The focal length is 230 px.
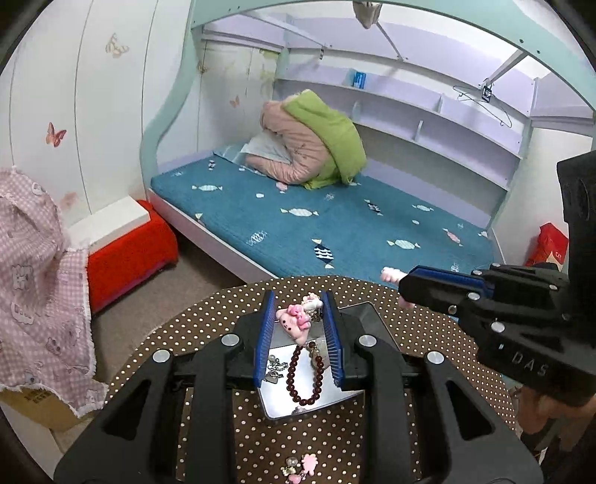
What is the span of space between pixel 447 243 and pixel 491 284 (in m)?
1.147

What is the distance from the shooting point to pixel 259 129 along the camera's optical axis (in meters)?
1.713

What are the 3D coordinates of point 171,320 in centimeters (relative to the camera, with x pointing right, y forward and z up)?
(-16.4, 25.1, -10.5)

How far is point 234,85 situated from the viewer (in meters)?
1.288

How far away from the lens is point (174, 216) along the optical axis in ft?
3.358

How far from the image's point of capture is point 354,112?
1338mm

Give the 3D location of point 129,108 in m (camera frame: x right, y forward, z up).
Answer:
(-0.881, 0.793, 0.686)

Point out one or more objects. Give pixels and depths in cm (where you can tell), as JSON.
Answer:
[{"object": "pink charm", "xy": [294, 322], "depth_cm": 12.0}, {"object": "dotted tablecloth", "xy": [209, 324], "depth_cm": 26.2}, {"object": "dark red bead bracelet", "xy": [304, 376]}, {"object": "grey box", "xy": [367, 317], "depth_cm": 24.4}]

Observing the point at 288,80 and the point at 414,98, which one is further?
the point at 288,80

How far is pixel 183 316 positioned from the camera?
26.1 cm

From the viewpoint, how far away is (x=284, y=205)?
1.087 metres

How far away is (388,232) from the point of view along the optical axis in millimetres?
1031

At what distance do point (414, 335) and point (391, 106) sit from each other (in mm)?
1473

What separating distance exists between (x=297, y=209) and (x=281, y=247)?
0.972 feet

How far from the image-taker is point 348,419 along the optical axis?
0.618 ft

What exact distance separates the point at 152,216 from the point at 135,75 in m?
0.782

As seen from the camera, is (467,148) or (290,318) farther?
(467,148)

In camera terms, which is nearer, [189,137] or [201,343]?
[201,343]
